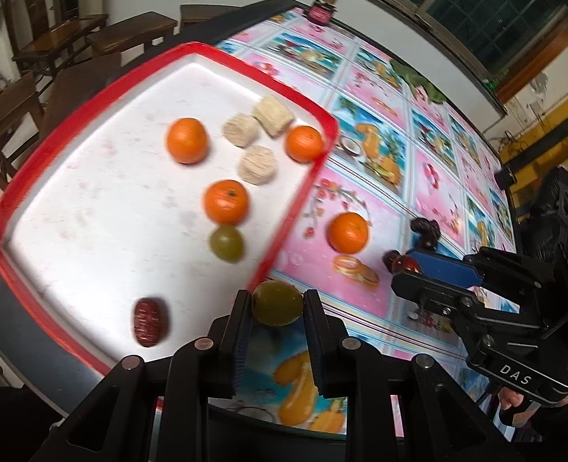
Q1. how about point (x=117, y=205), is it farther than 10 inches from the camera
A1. No.

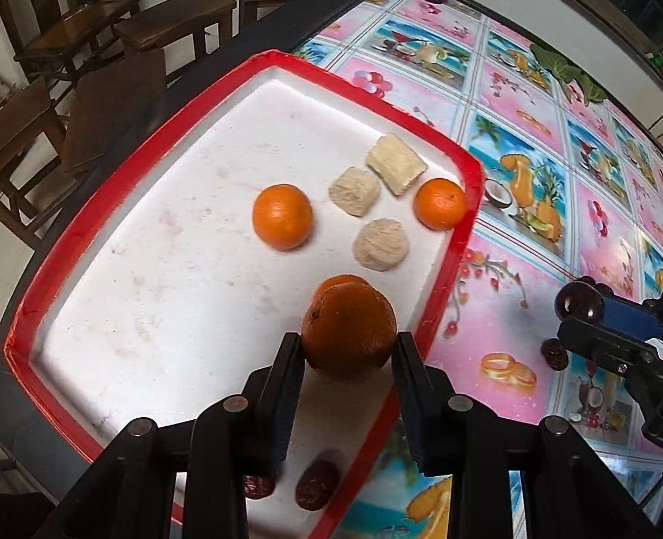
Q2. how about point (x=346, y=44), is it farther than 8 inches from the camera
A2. Yes.

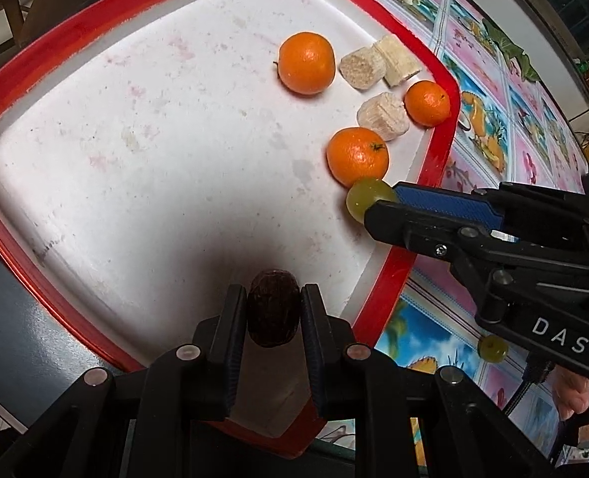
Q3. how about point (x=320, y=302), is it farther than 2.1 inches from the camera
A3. Yes.

